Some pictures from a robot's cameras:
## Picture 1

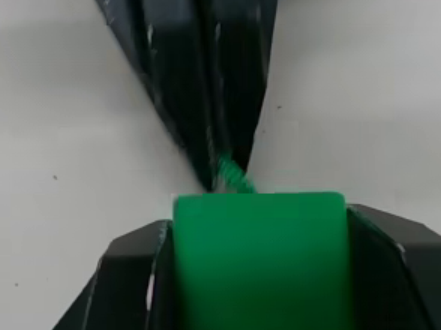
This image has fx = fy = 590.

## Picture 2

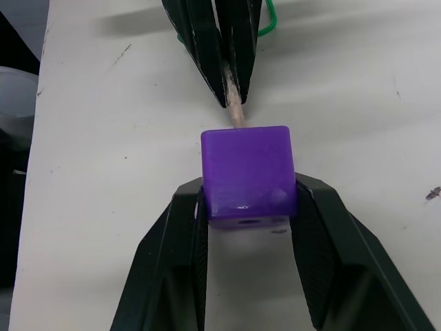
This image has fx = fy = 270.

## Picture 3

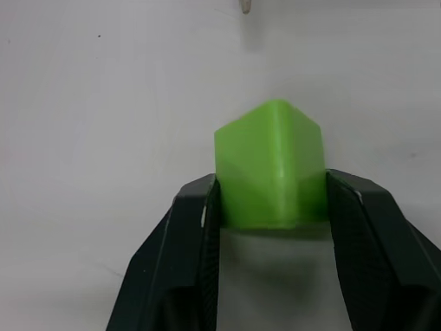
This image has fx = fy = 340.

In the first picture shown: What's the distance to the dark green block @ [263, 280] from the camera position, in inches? 3.4
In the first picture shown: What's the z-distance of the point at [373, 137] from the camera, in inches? 5.2
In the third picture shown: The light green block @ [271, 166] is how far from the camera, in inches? 3.1
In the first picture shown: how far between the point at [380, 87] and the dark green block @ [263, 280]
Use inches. 2.7
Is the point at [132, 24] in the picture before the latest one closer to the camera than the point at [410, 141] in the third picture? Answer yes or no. no
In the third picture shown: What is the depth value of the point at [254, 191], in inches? 3.3
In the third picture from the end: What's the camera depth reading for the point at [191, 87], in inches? 3.7
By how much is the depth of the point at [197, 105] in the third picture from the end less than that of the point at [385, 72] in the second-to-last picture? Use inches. 1.2
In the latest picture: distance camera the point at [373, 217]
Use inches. 2.6
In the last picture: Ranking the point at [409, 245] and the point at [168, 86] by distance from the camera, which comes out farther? point at [168, 86]
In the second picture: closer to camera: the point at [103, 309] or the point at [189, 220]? point at [189, 220]
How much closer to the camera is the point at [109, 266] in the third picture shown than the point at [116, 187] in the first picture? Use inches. 1.0
